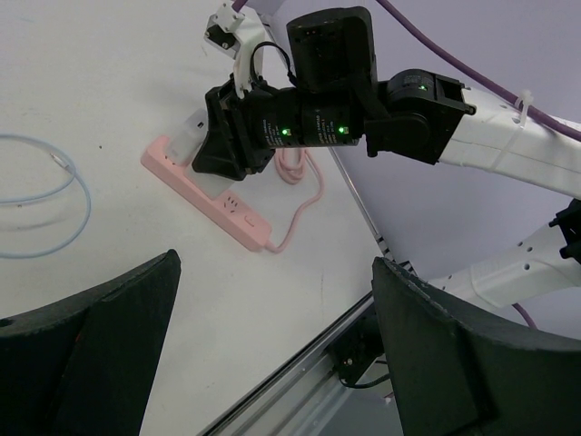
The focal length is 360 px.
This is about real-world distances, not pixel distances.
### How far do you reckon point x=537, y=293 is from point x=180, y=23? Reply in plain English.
Straight line: 68.5 centimeters.

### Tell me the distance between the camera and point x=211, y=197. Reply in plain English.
The camera is 47.1 centimeters from point x=211, y=197.

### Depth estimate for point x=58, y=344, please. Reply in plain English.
About 7.3 centimeters.

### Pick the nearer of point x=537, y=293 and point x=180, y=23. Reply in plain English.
Point x=537, y=293 is closer to the camera.

